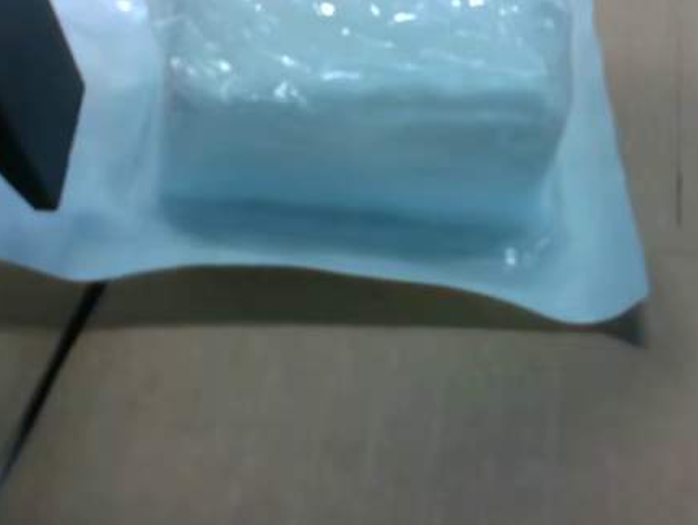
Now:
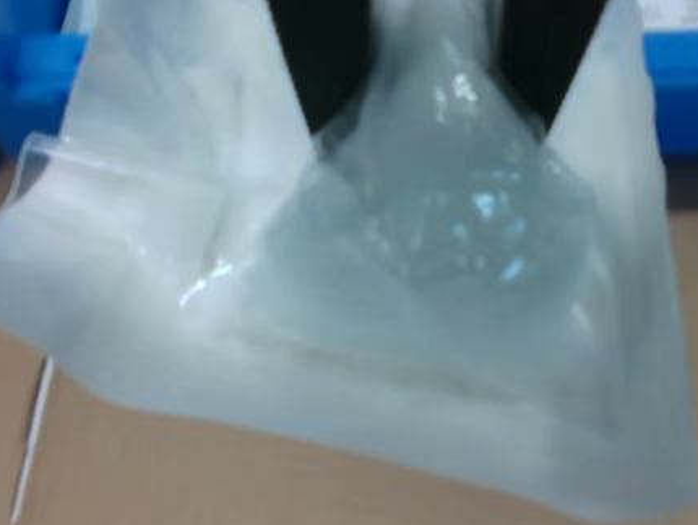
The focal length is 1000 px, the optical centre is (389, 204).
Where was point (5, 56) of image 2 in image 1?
out of view
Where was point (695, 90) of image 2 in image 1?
out of view
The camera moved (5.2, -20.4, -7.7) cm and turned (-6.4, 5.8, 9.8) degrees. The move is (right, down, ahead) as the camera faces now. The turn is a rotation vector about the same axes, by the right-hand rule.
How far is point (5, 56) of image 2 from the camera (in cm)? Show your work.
Match in image 1: out of view, so can't triangulate
Depth by eye ≈ 30.5 cm
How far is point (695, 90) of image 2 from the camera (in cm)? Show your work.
Match in image 1: out of view, so can't triangulate
Depth by eye ≈ 32.0 cm
